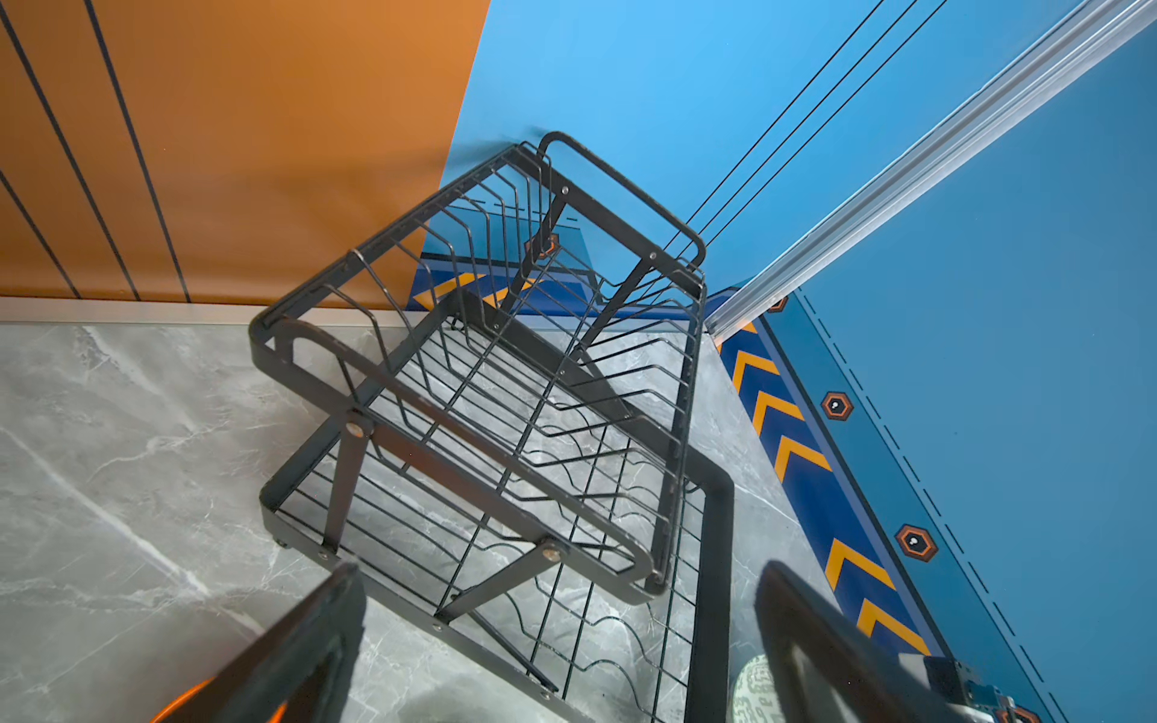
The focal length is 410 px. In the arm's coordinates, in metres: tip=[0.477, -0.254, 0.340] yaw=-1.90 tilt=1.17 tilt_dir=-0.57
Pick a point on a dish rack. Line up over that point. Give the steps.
Dish rack: pixel (528, 531)
Where the gripper would land: (373, 650)
Gap right in the image ≈ 0.024 m
Gap up in the image ≈ 0.032 m
Image right, in the arm's axes = (cos(yaw), sin(yaw)) = (cos(-1.90), sin(-1.90)) = (-0.323, -0.946)
Image up, in the arm's axes = (-sin(yaw), cos(yaw)) = (0.946, -0.323)
Move = gap right · image right + gap up · image up = 0.024 · (-0.323, -0.946) + 0.032 · (0.946, -0.323) = (0.023, -0.033) m
Goal = tip + move = (0.477, -0.254) + (0.023, -0.033) = (0.500, -0.287) m
Length of the move = √(0.023² + (-0.033)²) = 0.040 m
Already lined up (within 0.02 m)? 0.040 ≥ 0.02, so no
